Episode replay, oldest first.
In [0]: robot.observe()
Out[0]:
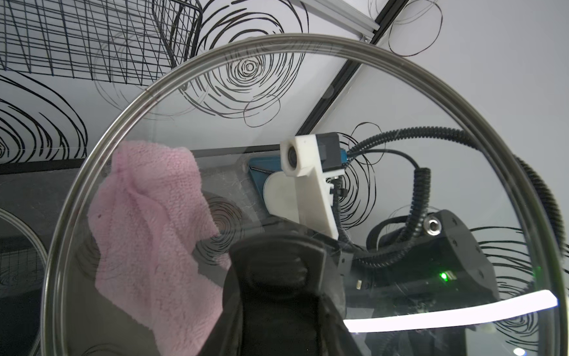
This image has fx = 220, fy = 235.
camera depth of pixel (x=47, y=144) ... 413 mm
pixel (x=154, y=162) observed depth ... 136 mm
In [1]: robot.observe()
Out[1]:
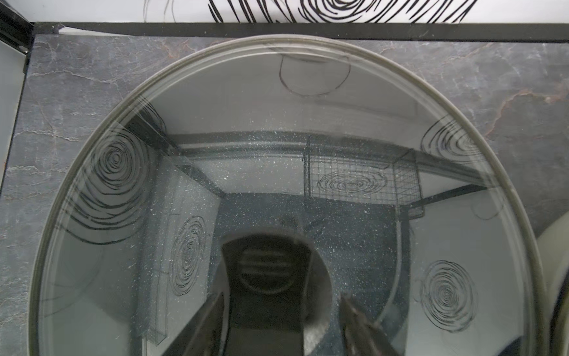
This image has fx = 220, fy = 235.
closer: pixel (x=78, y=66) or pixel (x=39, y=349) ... Pixel (x=39, y=349)
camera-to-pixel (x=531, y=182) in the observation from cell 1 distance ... 223 mm
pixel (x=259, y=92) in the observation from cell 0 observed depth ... 579 mm
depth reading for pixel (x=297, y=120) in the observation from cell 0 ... 768 mm
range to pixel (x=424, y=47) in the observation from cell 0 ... 526 mm
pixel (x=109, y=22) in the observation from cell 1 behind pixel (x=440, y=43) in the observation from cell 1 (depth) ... 43 mm
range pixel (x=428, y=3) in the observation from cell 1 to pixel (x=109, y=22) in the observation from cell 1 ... 404 mm
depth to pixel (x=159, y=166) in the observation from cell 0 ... 136 mm
